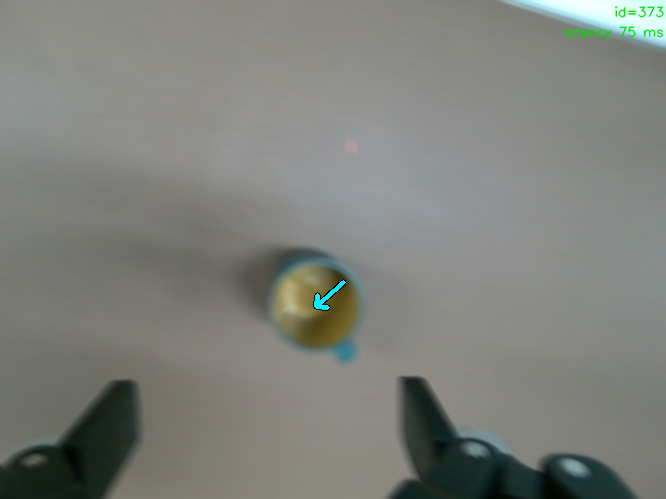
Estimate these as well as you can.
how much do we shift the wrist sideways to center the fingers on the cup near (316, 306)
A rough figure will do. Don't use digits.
right: thirty-two millimetres
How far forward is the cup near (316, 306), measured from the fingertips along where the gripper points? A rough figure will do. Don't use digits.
three hundred ten millimetres
